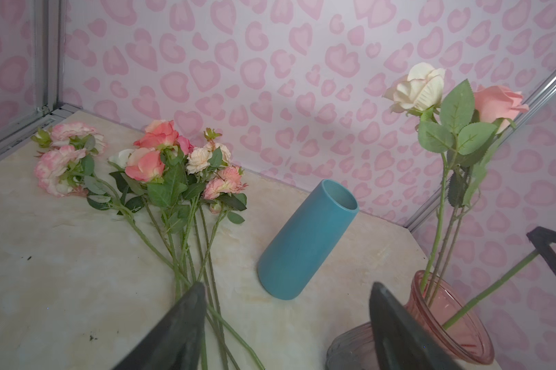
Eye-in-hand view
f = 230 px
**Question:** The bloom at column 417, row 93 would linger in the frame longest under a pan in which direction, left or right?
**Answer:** right

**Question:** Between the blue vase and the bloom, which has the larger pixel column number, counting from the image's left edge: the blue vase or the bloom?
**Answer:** the bloom

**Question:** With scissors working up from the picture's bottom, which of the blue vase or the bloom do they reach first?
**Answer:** the blue vase

